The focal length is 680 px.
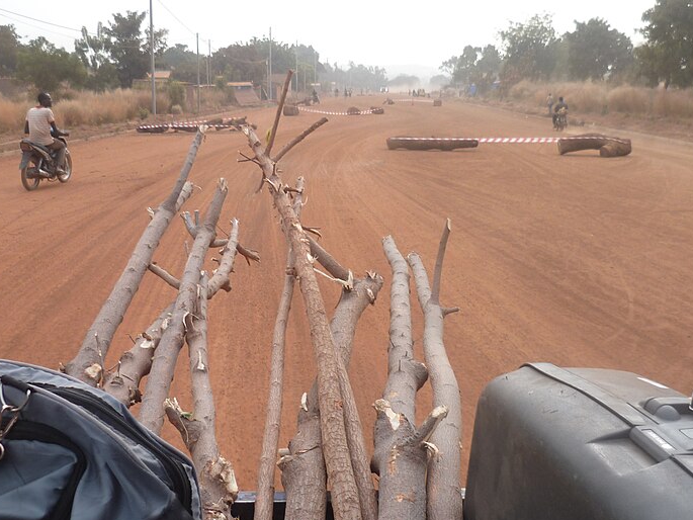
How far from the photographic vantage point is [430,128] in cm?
2674

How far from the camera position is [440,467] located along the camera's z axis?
2.07 m

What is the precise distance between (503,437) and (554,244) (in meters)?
7.38

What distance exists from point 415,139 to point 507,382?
16907 mm

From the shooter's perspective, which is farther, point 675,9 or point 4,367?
point 675,9

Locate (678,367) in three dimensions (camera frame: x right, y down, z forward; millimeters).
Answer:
(2574, 837, 5226)

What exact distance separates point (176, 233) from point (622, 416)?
7.84 meters

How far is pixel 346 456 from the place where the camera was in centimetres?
209

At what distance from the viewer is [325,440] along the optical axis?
2166 mm

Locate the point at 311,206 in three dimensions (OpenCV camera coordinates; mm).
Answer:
(-542, -811, 10376)

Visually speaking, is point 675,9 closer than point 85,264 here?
No

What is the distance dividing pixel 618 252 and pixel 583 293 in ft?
5.94

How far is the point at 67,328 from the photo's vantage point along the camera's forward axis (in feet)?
18.4

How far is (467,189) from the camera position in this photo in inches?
490

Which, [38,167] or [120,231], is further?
[38,167]

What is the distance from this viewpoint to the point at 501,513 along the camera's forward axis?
5.40ft

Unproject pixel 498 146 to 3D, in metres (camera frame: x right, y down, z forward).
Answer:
(4.37, -3.27, 19.52)

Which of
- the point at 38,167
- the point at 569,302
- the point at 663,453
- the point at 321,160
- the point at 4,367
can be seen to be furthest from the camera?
the point at 321,160

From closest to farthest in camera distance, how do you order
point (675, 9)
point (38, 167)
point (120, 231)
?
1. point (120, 231)
2. point (38, 167)
3. point (675, 9)

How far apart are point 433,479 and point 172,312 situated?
1670mm

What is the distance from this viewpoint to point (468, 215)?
1025 centimetres

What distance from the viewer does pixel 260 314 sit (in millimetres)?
6061

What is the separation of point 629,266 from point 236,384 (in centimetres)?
507
